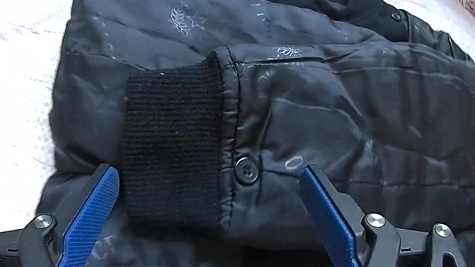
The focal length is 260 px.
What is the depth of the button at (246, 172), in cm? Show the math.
Physical size ≈ 1.5 cm
Opposite edges: (244, 157), (249, 185)
Size in the image = sqrt((249 - 244)^2 + (185 - 157)^2) = 28 px
Depth = focal length * physical size / size in the image = 260 * 1.5 / 28 = 13.9 cm
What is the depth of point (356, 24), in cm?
26.5
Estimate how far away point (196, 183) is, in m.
0.132
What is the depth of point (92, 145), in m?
0.143
